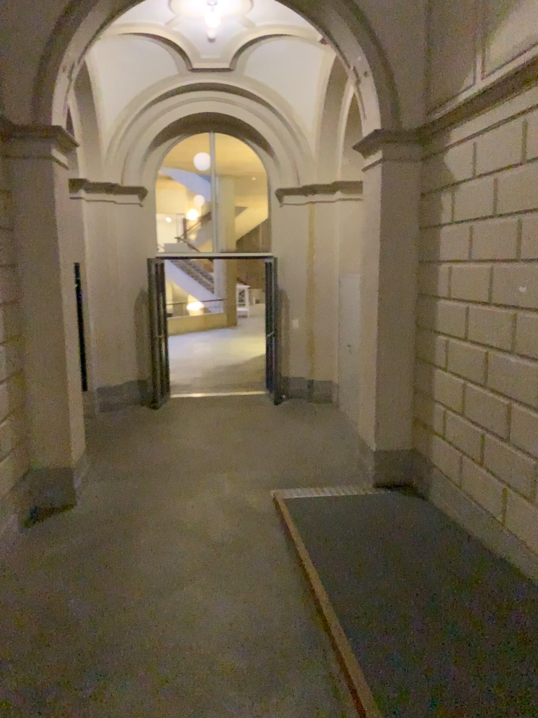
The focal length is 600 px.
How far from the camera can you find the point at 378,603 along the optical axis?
10.7 feet

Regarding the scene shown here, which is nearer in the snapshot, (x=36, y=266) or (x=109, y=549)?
(x=109, y=549)

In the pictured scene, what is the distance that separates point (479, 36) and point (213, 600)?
4.01m

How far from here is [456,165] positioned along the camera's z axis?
14.4ft

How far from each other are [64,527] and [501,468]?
321cm

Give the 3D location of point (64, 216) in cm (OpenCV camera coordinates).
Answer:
(-168, -112, 495)

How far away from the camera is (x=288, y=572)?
13.1 ft

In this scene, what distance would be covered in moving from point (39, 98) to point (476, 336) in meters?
3.70

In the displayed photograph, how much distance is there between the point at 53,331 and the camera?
16.1ft

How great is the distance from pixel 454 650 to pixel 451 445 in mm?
2008

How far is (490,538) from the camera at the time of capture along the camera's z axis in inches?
155

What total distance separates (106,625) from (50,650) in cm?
33

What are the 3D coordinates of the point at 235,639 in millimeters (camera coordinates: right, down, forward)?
(-178, 1581, 3279)

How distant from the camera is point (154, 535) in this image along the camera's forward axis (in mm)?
4504

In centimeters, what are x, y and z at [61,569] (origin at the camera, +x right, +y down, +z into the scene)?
(-138, 146, 401)

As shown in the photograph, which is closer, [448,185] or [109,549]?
[109,549]

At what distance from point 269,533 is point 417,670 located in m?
2.04

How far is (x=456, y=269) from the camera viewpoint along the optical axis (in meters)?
4.42

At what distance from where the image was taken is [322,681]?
9.66ft

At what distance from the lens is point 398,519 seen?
15.2 feet
